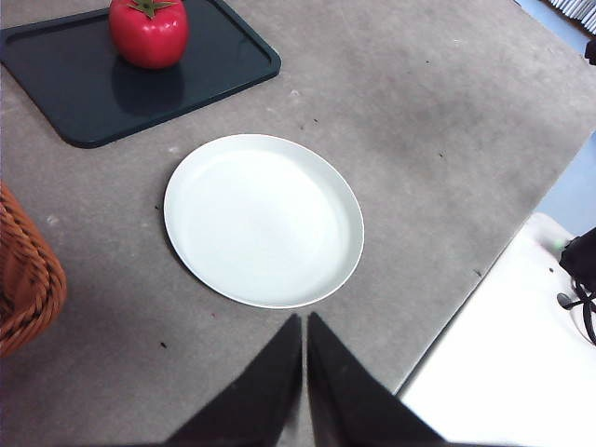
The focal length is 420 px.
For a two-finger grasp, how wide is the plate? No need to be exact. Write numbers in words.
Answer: Nineteen centimetres
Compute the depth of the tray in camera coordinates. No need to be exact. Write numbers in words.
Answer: Forty-one centimetres
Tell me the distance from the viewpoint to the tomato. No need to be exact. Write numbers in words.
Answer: Forty-two centimetres
